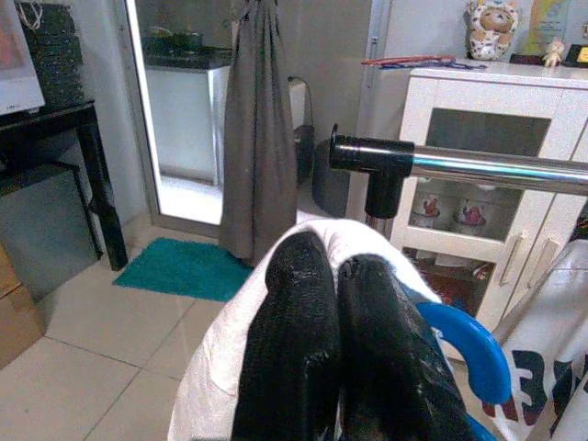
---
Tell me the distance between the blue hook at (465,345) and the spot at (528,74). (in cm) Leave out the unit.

92.1

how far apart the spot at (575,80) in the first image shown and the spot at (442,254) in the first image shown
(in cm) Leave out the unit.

51.5

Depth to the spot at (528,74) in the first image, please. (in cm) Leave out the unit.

79.6

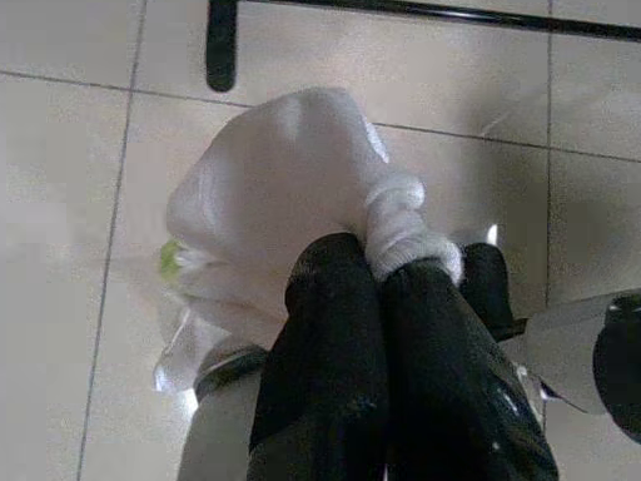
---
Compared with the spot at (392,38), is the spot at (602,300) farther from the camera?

no

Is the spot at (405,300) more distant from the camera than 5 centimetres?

yes

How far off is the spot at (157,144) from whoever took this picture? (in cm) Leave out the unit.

63.8

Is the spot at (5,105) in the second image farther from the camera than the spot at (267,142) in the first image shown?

no

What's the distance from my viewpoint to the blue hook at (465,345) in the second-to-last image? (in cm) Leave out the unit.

8.0

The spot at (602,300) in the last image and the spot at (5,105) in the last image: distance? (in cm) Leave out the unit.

68.7

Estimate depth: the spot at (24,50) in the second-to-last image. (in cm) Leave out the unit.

104.4

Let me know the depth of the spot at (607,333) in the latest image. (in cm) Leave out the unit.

35.8

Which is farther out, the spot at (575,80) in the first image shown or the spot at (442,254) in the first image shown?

spot at (442,254) in the first image shown

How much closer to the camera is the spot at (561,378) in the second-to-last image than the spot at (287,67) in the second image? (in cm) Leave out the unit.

26.8

